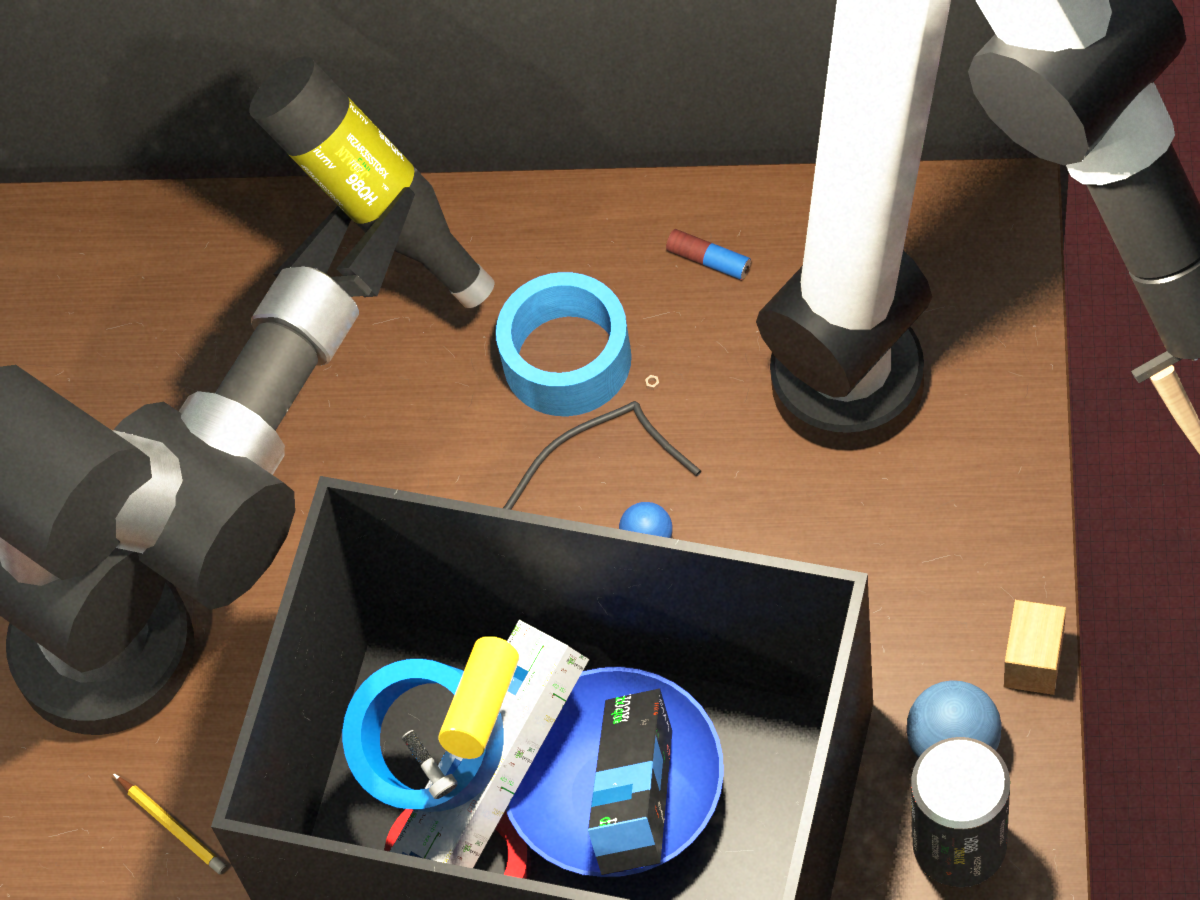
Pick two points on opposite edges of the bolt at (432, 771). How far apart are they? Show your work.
Physical span ≈ 5.1 cm
Edges: (407, 732), (447, 793)
Span in the image = √((447 - 407)² + (793 - 732)²) = 73 px
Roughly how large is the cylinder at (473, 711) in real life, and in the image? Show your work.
Physical span ≈ 8.6 cm
Edges: (456, 755), (502, 639)
Span in the image = √((502 - 456)² + (755 - 639)²) = 125 px
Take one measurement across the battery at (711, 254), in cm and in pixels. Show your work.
Physical span ≈ 6.8 cm
Edges: (668, 238), (748, 269)
Span in the image = √((748 - 668)² + (269 - 238)²) = 86 px
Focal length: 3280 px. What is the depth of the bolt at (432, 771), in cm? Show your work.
Distance from the camera = focal length × physical span / span in the image = 3280 × 5.1 / 73 = 229.2 cm
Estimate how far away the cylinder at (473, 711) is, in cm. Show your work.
Distance from the camera = focal length × physical span / span in the image = 3280 × 8.6 / 125 = 225.7 cm
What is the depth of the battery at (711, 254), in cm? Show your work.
Distance from the camera = focal length × physical span / span in the image = 3280 × 6.8 / 86 = 259.3 cm
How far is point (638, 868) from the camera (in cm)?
227.7
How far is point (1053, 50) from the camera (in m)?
1.880
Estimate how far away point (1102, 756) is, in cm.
304.4
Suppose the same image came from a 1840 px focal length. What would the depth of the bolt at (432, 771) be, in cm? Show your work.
Distance from the camera = focal length × physical span / span in the image = 1840 × 5.1 / 73 = 128.5 cm
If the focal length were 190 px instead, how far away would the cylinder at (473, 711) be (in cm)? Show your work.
Distance from the camera = focal length × physical span / span in the image = 190 × 8.6 / 125 = 13.1 cm
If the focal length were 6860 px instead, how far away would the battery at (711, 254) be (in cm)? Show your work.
Distance from the camera = focal length × physical span / span in the image = 6860 × 6.8 / 86 = 542.4 cm
